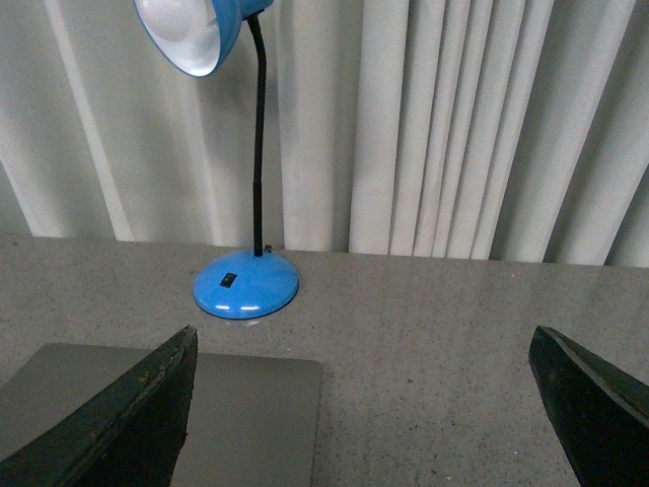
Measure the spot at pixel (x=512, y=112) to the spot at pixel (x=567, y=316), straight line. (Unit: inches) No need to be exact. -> Estimated: 10 in.
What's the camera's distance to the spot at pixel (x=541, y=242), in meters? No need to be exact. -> The depth is 0.61 m.
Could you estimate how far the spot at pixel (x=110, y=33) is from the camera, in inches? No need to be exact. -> About 20 in.
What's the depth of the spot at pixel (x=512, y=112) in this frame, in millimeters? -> The camera is 493 mm from the spot at pixel (x=512, y=112).
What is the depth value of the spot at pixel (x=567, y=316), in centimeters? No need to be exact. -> 51 cm or so.
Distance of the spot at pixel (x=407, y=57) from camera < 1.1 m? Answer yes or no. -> Yes
